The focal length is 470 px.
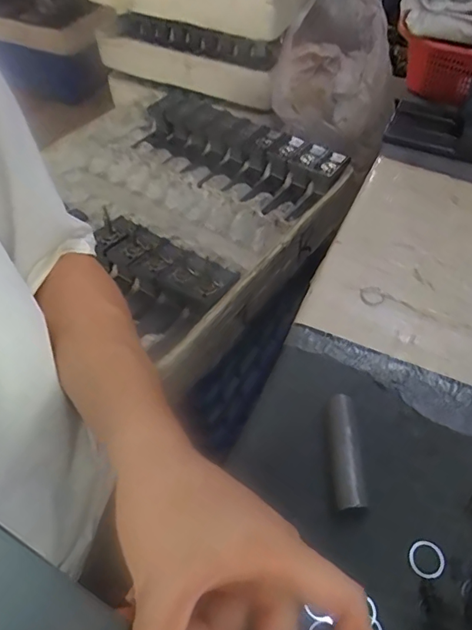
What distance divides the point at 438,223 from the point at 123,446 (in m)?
0.464

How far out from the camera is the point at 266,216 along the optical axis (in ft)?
2.620

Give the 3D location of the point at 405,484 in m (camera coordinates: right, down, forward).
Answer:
(0.134, 0.135, 0.354)

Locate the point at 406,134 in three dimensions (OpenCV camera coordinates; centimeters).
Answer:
(24.2, -25.4, 66.3)

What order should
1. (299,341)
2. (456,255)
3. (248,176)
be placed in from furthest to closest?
(248,176)
(456,255)
(299,341)

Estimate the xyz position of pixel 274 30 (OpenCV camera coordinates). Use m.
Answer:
(0.087, -0.613, 1.056)

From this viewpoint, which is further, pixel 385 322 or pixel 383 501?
pixel 385 322

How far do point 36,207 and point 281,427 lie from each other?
0.249 metres

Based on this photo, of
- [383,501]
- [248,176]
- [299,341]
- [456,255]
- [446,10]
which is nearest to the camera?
[383,501]

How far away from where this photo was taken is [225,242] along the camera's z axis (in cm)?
80.4

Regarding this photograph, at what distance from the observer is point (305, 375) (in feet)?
1.369

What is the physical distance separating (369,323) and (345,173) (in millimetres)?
454

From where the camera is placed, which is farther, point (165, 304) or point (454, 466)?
point (165, 304)

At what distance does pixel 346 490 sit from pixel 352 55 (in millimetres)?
1105

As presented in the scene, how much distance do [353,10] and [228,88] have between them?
0.335m

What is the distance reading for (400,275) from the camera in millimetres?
500

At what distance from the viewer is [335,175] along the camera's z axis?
0.826 meters

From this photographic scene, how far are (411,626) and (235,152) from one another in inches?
32.16

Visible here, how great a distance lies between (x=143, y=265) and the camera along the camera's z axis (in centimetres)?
70.2

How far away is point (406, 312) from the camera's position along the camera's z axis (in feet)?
1.532

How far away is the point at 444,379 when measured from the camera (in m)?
0.419

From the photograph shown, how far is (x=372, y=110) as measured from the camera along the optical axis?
1116 millimetres

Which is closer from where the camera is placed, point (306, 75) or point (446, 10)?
point (446, 10)
